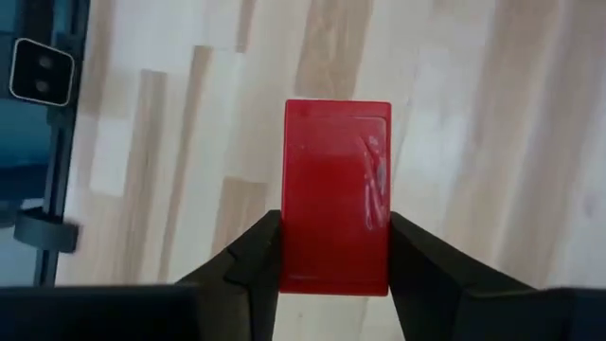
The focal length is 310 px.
pre-approach fingertip alignment for the flat red block at column 338, row 180: 0.0 cm to the right, then 2.0 cm up
depth of the flat red block at column 338, row 180: 9.4 cm
